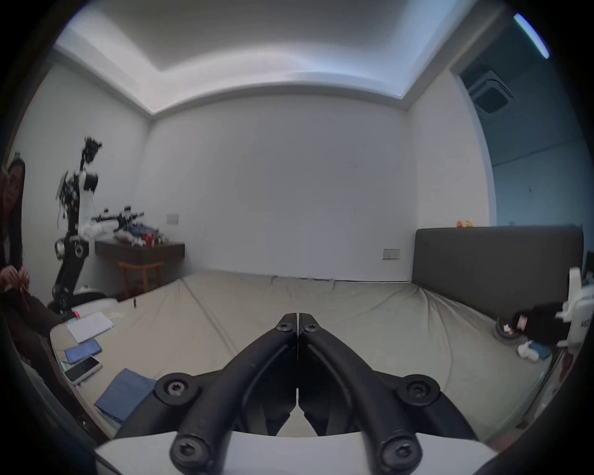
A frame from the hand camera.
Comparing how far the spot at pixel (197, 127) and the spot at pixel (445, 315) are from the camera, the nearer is the spot at pixel (445, 315).
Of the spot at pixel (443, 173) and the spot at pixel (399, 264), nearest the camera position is the spot at pixel (443, 173).
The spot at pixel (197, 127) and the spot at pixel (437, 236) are 2.571 meters apart.
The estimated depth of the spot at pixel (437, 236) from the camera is 1.094 meters.
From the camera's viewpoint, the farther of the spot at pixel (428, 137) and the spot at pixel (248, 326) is the spot at pixel (428, 137).
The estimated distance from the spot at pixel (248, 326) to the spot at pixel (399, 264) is 1.415 meters.
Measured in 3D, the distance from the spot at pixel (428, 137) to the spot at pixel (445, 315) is 1.483 meters.
